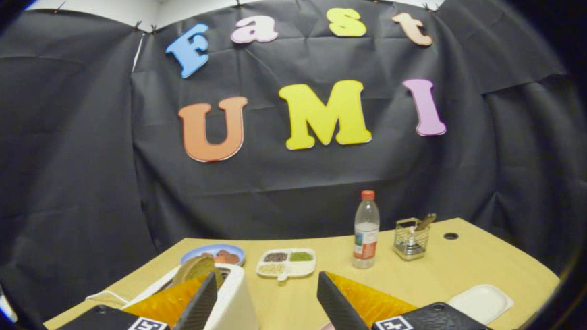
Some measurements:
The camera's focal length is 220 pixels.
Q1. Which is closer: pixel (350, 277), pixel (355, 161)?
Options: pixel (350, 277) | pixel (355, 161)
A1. pixel (350, 277)

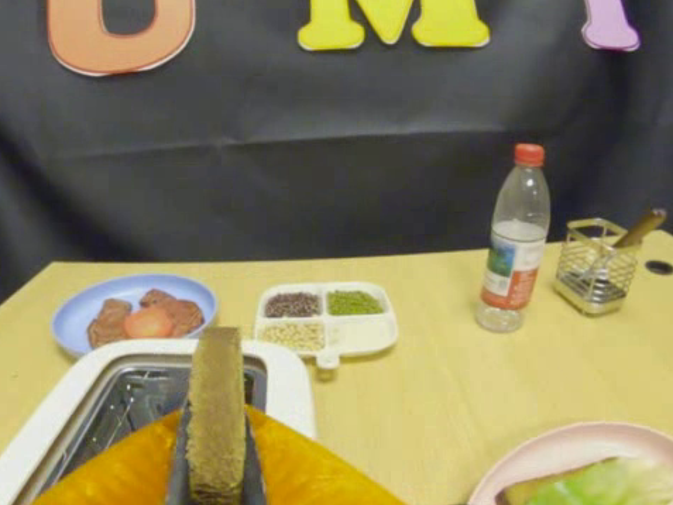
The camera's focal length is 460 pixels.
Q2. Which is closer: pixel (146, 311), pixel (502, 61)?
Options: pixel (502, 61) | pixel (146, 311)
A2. pixel (146, 311)

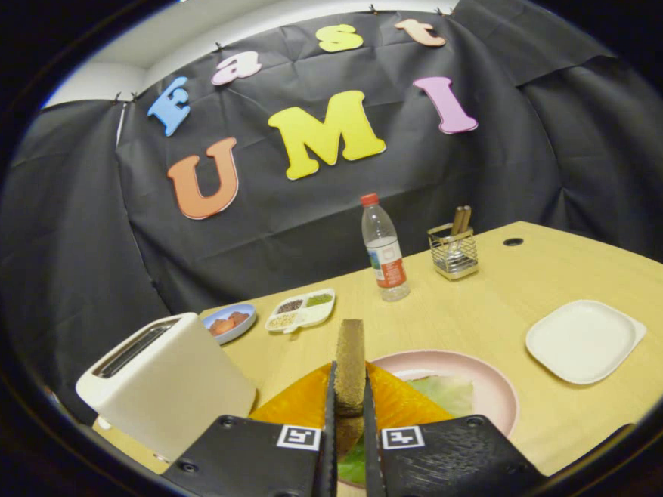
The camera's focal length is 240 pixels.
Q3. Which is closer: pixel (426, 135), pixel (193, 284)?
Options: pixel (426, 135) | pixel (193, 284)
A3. pixel (426, 135)

